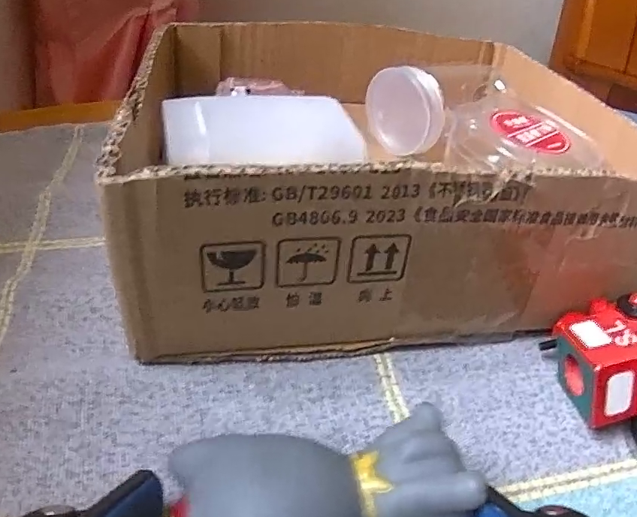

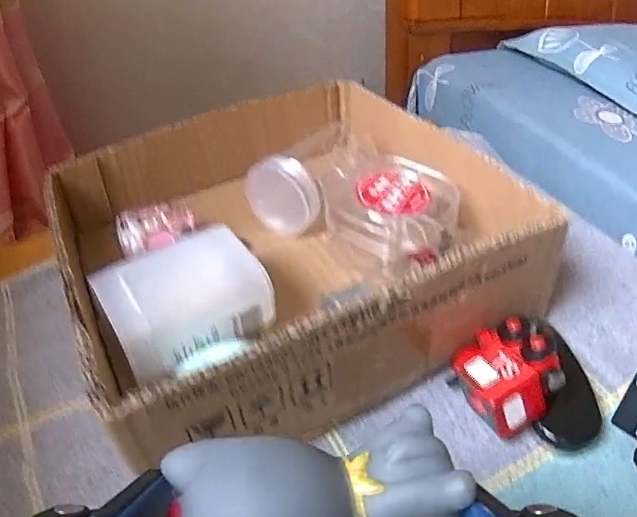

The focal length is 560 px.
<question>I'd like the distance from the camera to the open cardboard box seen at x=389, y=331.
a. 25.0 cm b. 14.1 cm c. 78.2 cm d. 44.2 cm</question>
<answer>a</answer>
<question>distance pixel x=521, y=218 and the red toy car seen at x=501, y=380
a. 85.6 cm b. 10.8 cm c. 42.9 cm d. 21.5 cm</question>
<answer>b</answer>
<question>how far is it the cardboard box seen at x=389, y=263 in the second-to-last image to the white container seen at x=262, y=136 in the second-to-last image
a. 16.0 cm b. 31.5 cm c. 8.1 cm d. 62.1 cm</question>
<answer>c</answer>
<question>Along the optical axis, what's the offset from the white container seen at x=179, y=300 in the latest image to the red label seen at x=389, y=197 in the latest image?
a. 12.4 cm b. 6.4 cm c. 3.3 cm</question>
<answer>b</answer>
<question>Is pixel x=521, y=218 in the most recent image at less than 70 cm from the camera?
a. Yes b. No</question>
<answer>a</answer>
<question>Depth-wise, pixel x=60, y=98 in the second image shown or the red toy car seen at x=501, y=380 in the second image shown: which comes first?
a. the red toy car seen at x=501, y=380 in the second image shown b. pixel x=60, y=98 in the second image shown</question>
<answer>a</answer>
